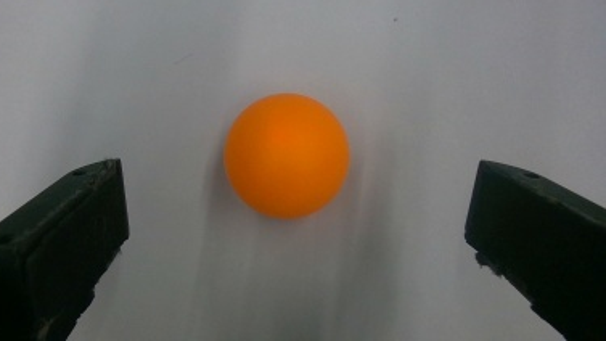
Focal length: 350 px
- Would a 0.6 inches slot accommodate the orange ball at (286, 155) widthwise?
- No.
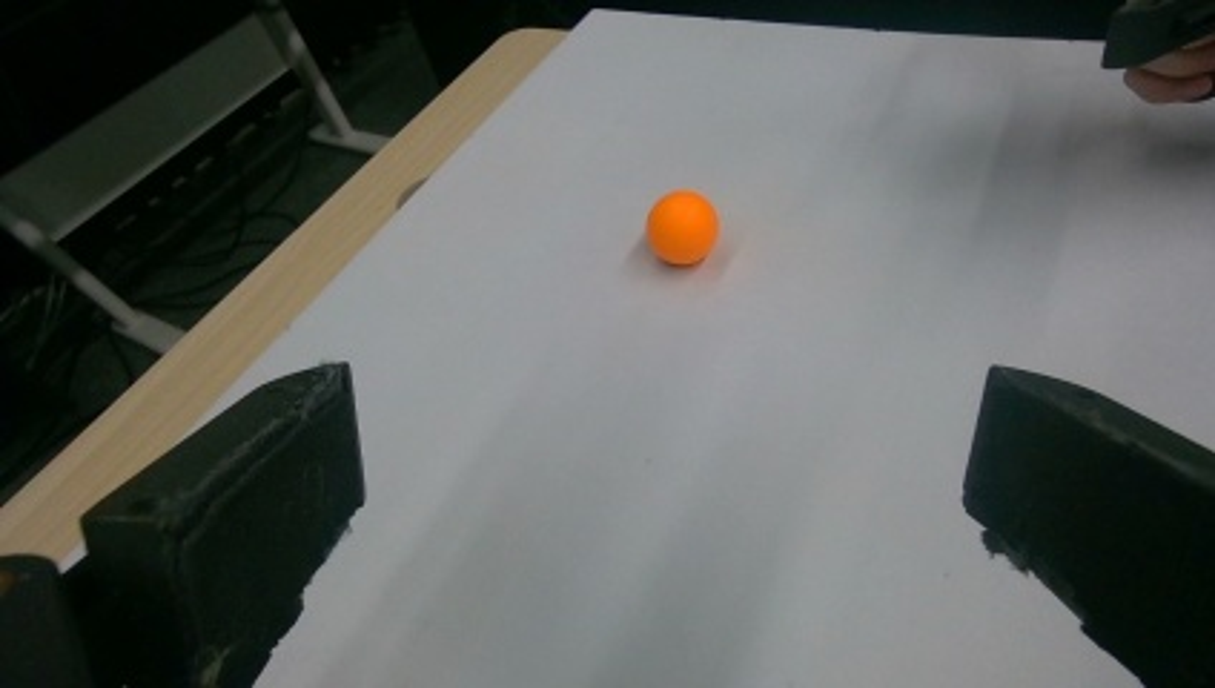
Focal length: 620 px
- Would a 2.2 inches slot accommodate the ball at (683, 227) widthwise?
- Yes.
